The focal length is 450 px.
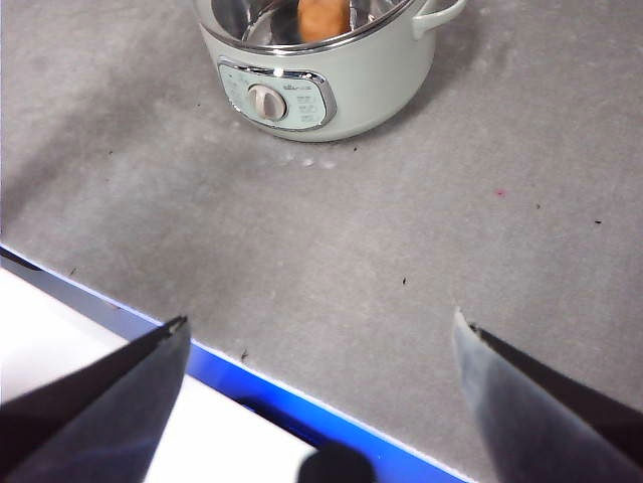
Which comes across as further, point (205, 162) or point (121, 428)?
point (205, 162)

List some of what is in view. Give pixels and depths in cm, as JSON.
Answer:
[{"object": "pot", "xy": [323, 86], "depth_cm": 41.2}]

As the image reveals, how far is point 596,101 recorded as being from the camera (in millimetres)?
477

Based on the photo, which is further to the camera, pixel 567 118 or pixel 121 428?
pixel 567 118

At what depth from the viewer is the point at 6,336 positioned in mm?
456

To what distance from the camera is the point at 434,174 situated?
0.47 metres

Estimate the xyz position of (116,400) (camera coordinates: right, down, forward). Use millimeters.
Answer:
(-42, 32, 90)

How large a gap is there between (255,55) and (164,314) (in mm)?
257

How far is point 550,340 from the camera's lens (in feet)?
1.23

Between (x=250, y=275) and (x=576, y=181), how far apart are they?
32.8 cm

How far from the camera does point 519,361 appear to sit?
104 millimetres

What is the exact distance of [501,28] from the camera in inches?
21.52

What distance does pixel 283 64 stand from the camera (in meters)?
0.40

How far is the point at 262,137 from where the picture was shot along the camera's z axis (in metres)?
0.53

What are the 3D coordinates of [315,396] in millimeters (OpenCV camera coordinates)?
(-12, 133, 384)

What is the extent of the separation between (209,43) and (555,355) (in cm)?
42.1

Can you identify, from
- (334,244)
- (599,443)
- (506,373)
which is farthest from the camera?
(334,244)

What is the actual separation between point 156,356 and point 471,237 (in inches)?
14.54
